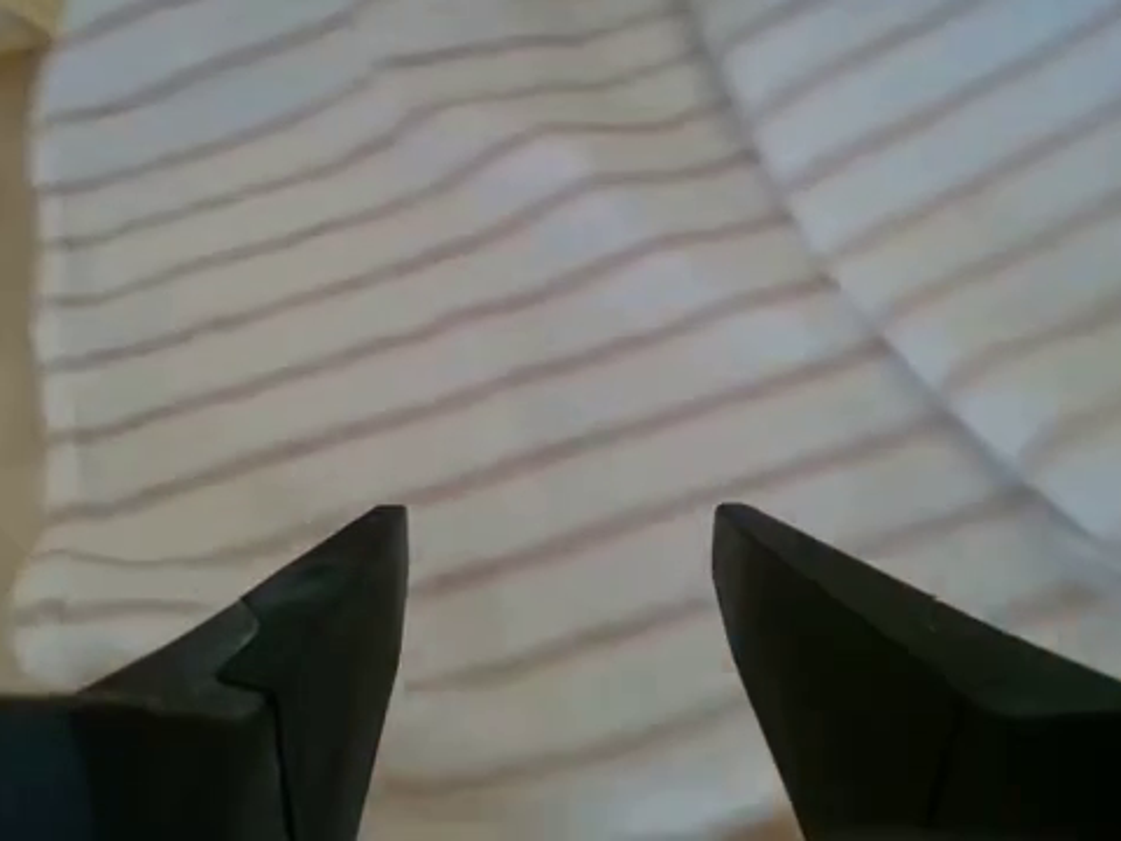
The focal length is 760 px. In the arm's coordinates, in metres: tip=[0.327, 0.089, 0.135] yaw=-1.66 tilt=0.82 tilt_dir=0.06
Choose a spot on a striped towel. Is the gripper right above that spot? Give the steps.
Striped towel: at (556, 269)
Where the gripper would land: (595, 680)
Gap right in the picture ~ -0.007 m
Gap up in the picture ~ 0.153 m
Picture right, in the arm's axes = (cos(yaw), sin(yaw)) = (cos(-1.66), sin(-1.66)) = (-0.089, -0.996)
Picture up, in the arm's axes = (-sin(yaw), cos(yaw)) = (0.996, -0.089)
Move = gap right * picture right + gap up * picture up = -0.007 * (-0.089, -0.996) + 0.153 * (0.996, -0.089) = (0.153, -0.007) m
New position = tip + move = (0.327, 0.089) + (0.153, -0.007) = (0.480, 0.082) m
Length of the move = sqrt(0.153**2 + (-0.007)**2) = 0.153 m
Lined up (within 0.02 m)? 0.153 >= 0.02, so no
